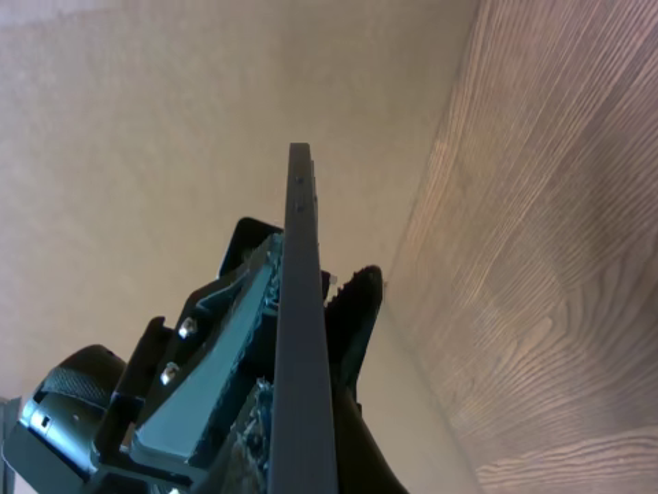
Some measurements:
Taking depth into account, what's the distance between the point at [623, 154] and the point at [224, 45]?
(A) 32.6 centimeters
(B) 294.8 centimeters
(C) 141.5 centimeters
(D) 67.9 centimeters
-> A
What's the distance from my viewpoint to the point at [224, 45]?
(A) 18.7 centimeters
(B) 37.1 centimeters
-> B
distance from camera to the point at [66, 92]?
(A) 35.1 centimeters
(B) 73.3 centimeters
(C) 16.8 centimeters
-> A
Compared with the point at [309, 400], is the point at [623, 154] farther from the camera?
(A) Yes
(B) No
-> A
